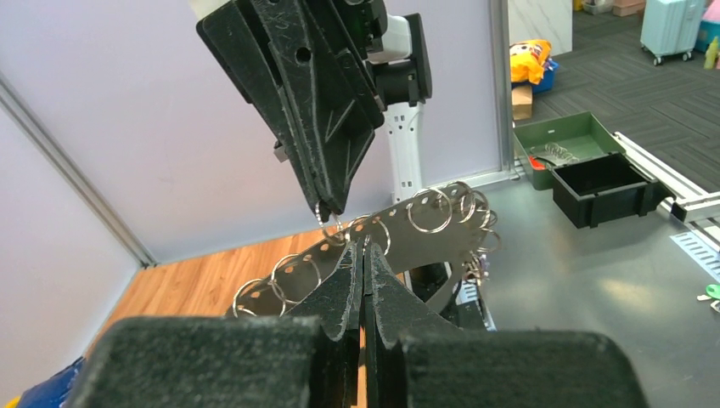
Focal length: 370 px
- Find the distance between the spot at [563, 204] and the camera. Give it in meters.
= 0.731
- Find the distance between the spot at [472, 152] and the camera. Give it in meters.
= 0.897
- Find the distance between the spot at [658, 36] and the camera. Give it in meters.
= 2.889
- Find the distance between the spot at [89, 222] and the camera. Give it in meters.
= 0.903
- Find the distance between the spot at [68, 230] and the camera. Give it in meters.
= 0.840
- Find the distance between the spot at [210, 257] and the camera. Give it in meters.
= 0.948
